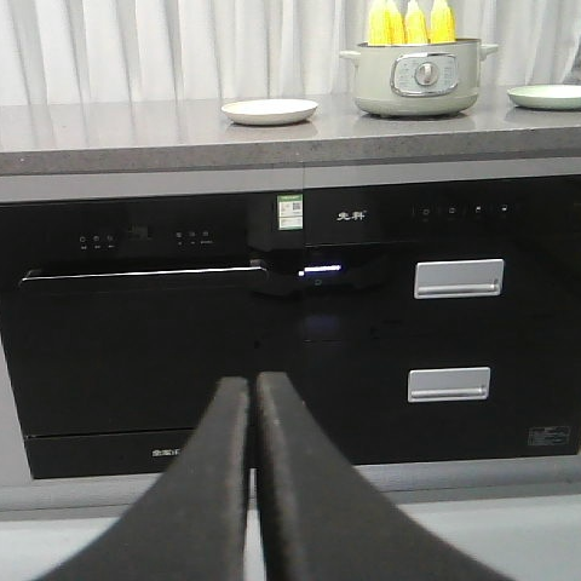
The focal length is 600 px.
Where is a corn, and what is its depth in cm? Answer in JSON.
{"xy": [442, 21], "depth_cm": 119.4}
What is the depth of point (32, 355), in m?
1.158
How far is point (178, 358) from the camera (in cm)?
117.8
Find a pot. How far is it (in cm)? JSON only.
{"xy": [402, 79], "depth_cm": 109.2}
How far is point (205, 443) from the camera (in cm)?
9.0
